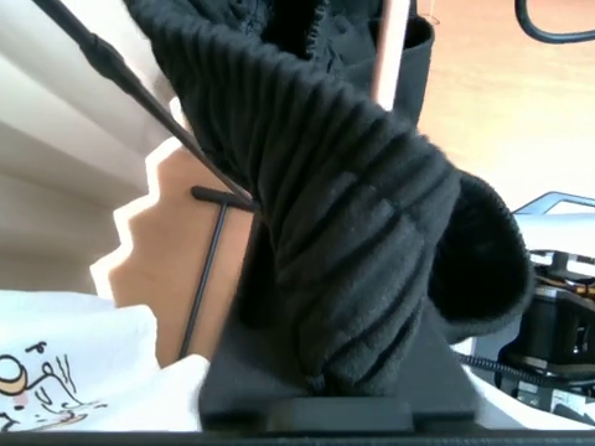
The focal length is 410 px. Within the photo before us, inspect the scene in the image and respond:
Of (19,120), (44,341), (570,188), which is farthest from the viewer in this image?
(570,188)

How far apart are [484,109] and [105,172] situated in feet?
3.689

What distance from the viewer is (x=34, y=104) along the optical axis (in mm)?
854

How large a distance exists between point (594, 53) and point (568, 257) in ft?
2.088

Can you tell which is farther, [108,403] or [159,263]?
[159,263]

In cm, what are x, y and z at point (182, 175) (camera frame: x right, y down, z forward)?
(-37.4, -15.5, 129.6)

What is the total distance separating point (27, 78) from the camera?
2.715 ft

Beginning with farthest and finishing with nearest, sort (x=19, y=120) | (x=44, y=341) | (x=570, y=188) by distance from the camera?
(x=570, y=188) > (x=19, y=120) > (x=44, y=341)

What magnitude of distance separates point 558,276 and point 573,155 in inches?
14.12

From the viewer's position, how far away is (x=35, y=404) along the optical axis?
50.1 cm

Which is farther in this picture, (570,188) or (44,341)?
(570,188)

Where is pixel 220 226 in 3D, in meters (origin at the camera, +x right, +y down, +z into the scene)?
(-0.239, 0.010, 1.230)

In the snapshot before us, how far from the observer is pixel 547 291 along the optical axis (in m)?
0.976

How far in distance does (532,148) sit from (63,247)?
52.06 inches

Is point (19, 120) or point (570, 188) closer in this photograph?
point (19, 120)

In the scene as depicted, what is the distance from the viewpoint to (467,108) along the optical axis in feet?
3.985

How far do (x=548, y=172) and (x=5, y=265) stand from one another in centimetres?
139.7

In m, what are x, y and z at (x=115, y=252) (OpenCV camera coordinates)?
(-0.579, 0.094, 1.256)

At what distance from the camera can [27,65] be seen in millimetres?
820

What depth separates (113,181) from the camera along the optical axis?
46.16 inches

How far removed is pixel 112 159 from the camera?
3.795 ft

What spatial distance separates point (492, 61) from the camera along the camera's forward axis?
123.3 centimetres

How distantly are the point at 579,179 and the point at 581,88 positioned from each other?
0.275m
